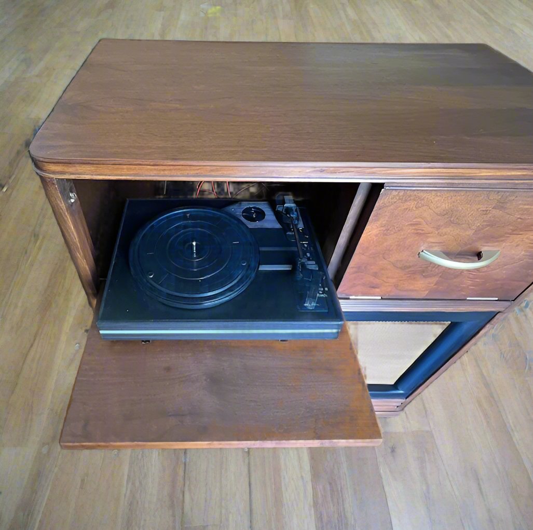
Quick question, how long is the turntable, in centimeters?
34.0 cm
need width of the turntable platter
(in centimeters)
20.7 cm
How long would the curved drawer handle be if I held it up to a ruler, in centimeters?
11.1 cm
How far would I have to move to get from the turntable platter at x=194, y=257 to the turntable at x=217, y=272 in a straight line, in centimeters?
5.2 cm
